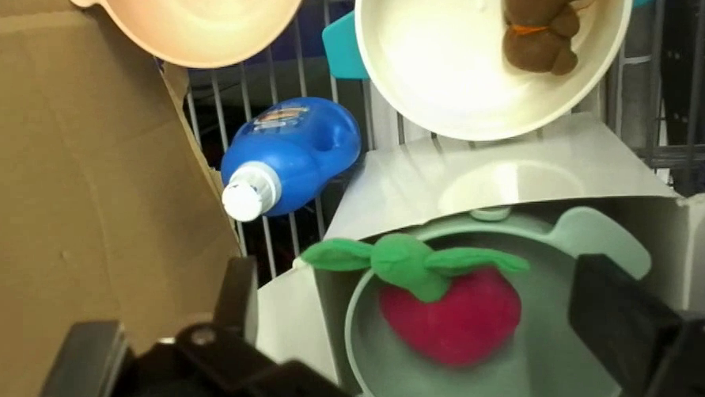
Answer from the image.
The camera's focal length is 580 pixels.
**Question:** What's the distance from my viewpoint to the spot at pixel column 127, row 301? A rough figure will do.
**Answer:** 32 cm

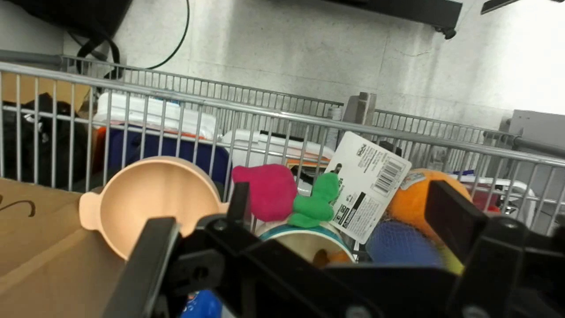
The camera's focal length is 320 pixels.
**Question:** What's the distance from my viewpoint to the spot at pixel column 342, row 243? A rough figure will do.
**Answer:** 34 cm

